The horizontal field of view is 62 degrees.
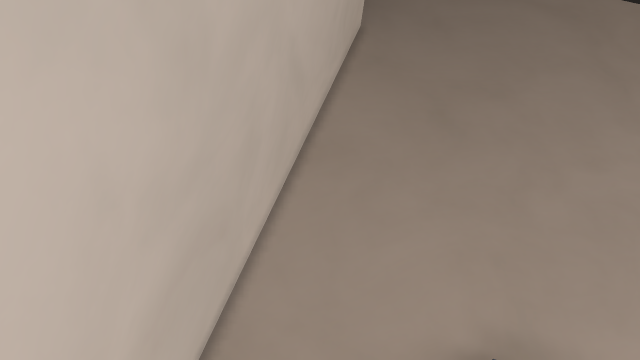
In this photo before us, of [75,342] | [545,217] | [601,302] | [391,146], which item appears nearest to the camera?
[75,342]

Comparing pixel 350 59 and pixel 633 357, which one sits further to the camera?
pixel 350 59

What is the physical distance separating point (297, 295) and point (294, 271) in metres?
0.07

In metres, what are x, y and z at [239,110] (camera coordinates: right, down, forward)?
(-0.141, -0.122, 0.936)

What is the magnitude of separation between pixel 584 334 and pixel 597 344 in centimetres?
3.3

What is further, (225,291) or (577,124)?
(577,124)

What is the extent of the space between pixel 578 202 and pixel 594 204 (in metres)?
0.04

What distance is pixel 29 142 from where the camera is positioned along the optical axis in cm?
44.4

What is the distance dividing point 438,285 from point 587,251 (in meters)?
0.43

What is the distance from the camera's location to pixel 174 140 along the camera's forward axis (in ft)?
2.34

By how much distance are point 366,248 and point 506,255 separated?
1.189 ft

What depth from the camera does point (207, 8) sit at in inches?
27.49

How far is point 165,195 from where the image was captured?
73.6 centimetres

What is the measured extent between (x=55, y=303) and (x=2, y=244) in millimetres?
125

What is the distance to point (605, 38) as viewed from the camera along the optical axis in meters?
2.07

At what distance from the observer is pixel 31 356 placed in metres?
0.54

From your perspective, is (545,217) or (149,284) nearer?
(149,284)

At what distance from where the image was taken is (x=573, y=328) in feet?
4.10

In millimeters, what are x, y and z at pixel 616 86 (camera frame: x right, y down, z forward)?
(1042, -328, 1874)

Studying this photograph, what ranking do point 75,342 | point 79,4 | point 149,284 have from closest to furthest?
point 79,4, point 75,342, point 149,284

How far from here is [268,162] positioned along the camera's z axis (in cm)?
123.9

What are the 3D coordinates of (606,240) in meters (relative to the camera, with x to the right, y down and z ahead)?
(0.766, 0.162, 1.427)

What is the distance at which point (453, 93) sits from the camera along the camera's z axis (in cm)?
178.1
